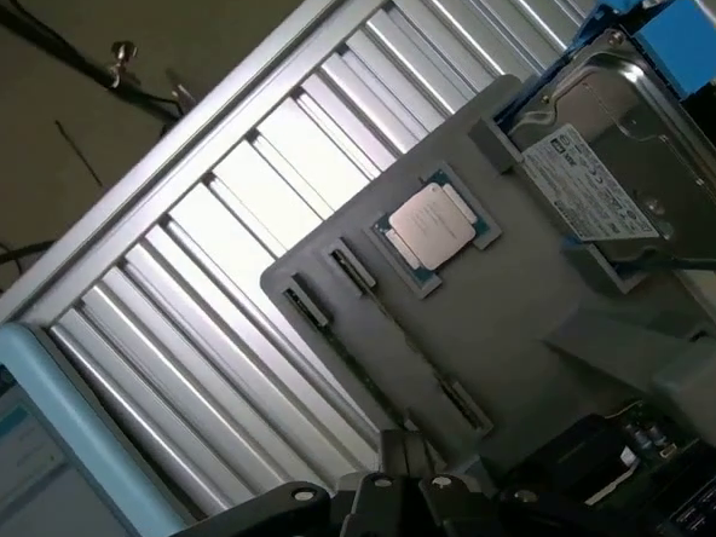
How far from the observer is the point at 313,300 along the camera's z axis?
29.1cm

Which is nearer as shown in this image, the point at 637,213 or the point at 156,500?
the point at 637,213

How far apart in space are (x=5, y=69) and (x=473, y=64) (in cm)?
141.4

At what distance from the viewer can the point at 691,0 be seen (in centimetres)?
14.0

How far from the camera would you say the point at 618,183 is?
0.643 feet

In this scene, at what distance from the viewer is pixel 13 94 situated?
123.5cm

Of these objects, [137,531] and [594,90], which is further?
[137,531]

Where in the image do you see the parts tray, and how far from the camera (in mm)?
(546, 321), 297 mm

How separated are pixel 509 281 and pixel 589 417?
9.0 centimetres

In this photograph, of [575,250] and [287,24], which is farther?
[287,24]

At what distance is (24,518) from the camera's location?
28.8cm

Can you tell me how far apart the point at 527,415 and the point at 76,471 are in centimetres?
27.7

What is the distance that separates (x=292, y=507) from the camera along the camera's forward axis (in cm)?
9.6

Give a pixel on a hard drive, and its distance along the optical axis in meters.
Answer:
[607,175], 0.199 meters

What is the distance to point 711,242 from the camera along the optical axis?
0.564ft

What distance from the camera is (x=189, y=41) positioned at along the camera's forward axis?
1178 mm

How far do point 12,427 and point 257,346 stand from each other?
0.495ft

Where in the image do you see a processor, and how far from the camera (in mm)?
(431,226), 283 mm

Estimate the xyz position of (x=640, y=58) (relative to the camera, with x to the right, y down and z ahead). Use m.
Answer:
(0.089, -0.066, 0.147)

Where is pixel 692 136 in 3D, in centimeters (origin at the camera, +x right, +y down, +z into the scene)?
(10.6, -4.2, 14.8)
